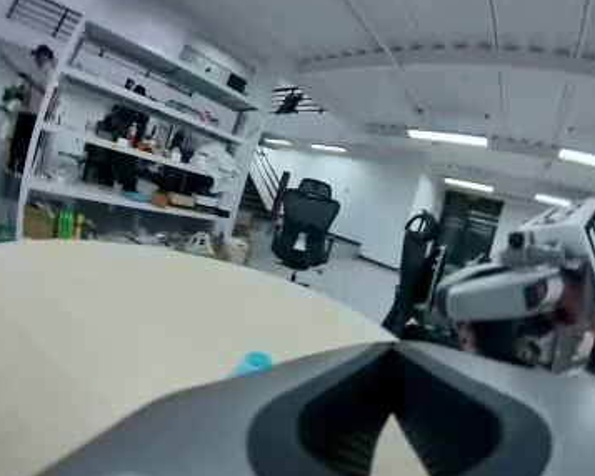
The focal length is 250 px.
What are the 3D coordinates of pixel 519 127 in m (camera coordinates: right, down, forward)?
(2.933, -1.552, 2.336)

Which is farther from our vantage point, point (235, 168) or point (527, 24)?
point (235, 168)

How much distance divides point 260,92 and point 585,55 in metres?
3.50

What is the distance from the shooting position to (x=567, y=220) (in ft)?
0.45

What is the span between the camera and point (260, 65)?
3.06 metres

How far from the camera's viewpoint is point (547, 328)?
13.9 centimetres

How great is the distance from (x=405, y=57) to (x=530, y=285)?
2.86 meters

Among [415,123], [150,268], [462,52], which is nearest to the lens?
[150,268]

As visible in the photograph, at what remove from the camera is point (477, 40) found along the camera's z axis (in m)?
1.45

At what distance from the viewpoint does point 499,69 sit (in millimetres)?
1446

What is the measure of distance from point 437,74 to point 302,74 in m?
1.82

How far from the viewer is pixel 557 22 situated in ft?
2.54

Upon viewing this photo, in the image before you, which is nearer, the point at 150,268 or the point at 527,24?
the point at 150,268

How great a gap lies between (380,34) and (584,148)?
329.0 cm

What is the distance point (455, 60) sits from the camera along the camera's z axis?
5.521 ft

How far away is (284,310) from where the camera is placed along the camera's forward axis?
0.65 m

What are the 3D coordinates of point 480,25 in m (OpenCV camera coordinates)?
(1.369, -1.803, 1.277)
